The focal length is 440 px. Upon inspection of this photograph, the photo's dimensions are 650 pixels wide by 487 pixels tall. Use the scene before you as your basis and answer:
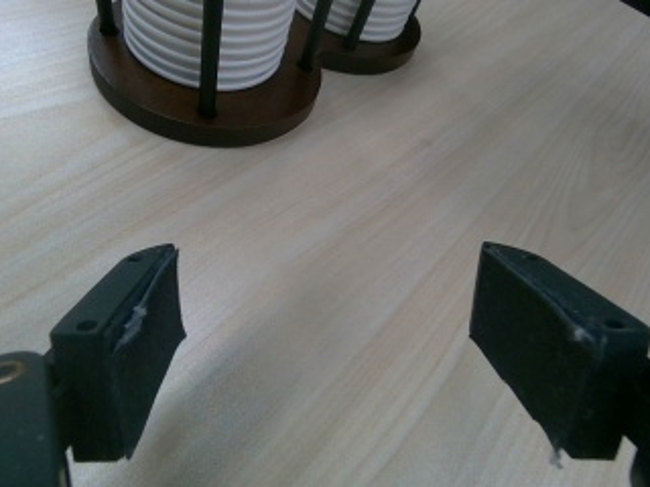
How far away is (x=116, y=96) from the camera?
0.172 meters

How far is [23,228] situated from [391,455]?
0.452 feet

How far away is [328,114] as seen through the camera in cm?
21.9

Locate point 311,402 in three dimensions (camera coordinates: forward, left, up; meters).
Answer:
(0.136, 0.004, -0.049)

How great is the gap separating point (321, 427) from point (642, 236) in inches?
8.17

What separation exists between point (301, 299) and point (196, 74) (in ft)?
0.336

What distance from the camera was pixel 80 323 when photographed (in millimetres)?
65

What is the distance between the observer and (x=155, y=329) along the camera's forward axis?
0.082 m

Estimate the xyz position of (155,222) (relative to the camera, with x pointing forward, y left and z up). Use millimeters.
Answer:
(154, 61, 8)

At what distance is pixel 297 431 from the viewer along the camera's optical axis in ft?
0.425

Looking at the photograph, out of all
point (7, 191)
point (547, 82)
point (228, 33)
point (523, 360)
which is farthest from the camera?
point (547, 82)

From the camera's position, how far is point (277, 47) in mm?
191

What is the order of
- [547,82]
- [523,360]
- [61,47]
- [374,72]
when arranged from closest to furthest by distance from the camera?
[523,360], [61,47], [374,72], [547,82]

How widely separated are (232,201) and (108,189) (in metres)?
0.046

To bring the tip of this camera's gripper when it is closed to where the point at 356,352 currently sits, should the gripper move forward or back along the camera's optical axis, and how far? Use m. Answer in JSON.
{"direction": "forward", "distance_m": 0.037}

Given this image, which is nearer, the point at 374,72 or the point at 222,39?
the point at 222,39

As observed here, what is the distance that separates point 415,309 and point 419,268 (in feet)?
0.063

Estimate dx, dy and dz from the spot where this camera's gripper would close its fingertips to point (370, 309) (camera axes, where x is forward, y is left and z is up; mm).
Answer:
(48, -17, -16)

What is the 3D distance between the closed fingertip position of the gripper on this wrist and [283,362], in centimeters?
4.2

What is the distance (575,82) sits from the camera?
32.9 centimetres

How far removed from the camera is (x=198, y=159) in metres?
0.176

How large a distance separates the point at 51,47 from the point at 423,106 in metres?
0.188

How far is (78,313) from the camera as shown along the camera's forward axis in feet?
0.220

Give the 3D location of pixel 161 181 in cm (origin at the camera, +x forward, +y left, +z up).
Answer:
(16.5, 6.3, 2.4)

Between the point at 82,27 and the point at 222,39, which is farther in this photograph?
the point at 82,27

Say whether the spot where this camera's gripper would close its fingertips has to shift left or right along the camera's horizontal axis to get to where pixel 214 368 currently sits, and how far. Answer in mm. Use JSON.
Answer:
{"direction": "left", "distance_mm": 33}

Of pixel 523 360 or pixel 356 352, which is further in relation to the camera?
pixel 356 352
